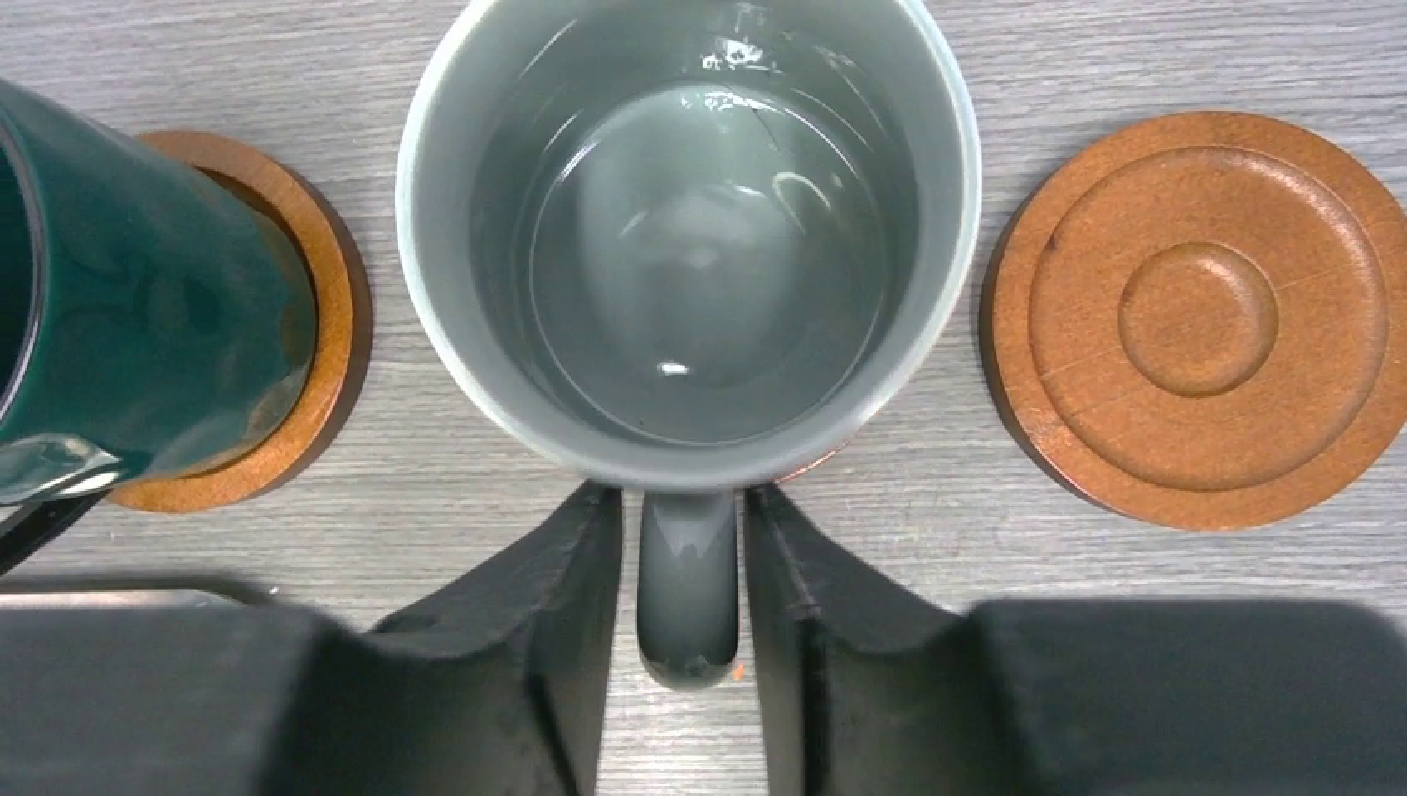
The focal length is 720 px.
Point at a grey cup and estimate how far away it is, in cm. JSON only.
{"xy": [689, 216], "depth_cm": 15.3}
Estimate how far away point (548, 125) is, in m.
0.135
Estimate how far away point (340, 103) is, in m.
0.211
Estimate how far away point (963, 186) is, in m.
0.107
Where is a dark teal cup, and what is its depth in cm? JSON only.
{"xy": [133, 281], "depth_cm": 13.4}
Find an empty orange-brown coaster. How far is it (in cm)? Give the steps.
Location: (1203, 315)
Edges: (1195, 115), (1195, 528)
Apparent size = 528 − 115 = 413 px
True size ≈ 10.7 cm
Distance = focal length × true size ÷ apparent size = 720 × 10.7 ÷ 413 = 18.7 cm
